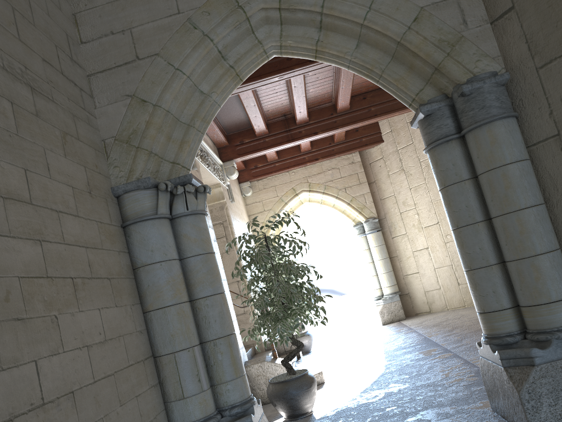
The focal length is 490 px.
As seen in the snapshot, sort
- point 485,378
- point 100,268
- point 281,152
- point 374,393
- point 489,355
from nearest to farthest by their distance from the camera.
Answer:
point 100,268
point 489,355
point 485,378
point 374,393
point 281,152

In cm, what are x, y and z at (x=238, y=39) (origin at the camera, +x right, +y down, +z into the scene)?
(-24, -109, 273)

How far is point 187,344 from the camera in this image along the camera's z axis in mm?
2484

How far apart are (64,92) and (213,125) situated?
3717 mm

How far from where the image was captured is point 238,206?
747 cm

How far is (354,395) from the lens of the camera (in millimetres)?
4007

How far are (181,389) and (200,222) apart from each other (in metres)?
0.89

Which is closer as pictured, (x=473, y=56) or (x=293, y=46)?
(x=473, y=56)

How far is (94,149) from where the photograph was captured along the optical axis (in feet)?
8.15

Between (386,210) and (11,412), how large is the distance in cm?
748

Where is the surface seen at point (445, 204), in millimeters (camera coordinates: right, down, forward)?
(902, -162, 2660)

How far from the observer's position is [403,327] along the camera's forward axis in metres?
7.18

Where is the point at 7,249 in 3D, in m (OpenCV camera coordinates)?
(-0.87, 0.05, 1.56)

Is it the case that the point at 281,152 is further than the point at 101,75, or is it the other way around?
the point at 281,152

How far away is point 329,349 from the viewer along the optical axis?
22.8 ft

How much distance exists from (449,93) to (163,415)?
7.31 ft

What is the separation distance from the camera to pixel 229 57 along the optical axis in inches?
109

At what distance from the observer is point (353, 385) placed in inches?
172

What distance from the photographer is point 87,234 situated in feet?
7.03

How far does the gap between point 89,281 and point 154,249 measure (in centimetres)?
51

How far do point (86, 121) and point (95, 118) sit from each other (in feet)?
0.46

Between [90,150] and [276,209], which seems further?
[276,209]

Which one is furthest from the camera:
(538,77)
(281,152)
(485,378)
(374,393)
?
(281,152)
